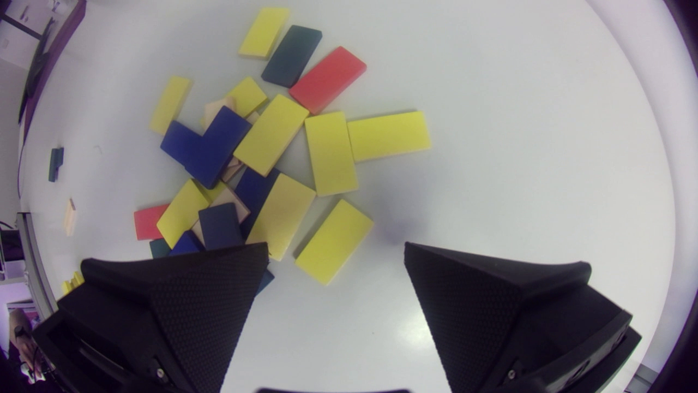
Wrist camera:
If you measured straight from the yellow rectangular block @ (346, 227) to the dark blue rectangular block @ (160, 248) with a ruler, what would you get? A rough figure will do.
124 millimeters.
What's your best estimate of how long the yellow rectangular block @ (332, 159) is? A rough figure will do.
41 millimeters.
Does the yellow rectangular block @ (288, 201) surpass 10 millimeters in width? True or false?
True.
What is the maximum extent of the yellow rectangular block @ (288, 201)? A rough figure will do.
35 millimeters.
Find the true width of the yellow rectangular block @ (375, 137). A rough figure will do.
21 millimeters.
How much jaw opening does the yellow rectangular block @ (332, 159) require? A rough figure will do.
21 millimeters.
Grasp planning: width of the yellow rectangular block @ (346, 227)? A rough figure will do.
21 millimeters.
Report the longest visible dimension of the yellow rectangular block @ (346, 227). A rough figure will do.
42 millimeters.
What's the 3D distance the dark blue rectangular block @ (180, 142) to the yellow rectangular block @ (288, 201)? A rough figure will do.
83 millimeters.
